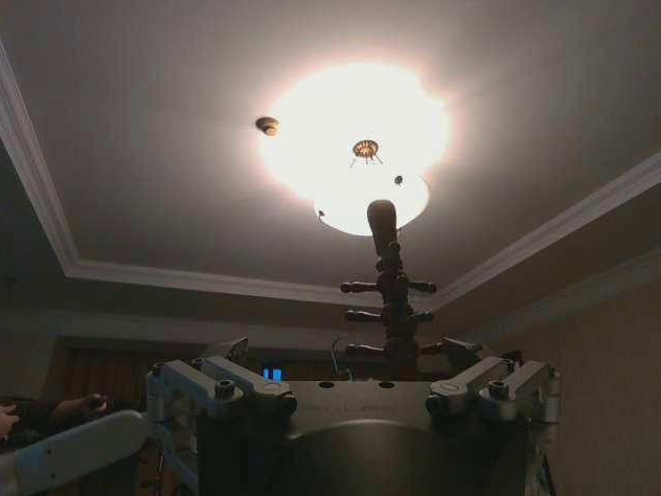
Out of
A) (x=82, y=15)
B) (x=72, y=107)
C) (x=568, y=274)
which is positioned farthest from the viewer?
(x=568, y=274)

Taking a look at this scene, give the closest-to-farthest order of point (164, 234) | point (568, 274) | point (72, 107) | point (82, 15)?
point (82, 15)
point (72, 107)
point (164, 234)
point (568, 274)

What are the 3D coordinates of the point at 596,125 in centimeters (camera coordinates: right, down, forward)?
(142.4, -65.8, 218.7)

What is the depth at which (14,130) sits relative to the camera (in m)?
1.951

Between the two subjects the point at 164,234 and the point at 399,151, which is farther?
the point at 164,234

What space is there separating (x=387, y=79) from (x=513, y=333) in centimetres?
376.1

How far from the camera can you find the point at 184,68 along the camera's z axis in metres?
1.738

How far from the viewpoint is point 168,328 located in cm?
421.9

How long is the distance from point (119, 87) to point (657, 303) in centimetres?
403.5

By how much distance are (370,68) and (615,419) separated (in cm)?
361.4

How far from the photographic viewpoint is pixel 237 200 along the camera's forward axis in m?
2.629

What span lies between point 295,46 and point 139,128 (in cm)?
91.2

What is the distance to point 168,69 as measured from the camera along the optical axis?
5.708 feet

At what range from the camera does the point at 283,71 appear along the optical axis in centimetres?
177.7

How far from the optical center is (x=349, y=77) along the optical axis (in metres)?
1.826

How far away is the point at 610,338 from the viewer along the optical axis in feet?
11.813

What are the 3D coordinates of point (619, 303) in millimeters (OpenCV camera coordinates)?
(2523, 489, 3556)

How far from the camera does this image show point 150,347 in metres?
4.322

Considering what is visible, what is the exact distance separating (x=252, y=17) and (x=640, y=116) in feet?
6.631

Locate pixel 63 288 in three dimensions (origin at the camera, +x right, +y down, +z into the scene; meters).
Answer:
(-2.258, 0.341, 3.407)

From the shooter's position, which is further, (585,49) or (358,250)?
(358,250)

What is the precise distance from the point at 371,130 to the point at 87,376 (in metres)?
3.916
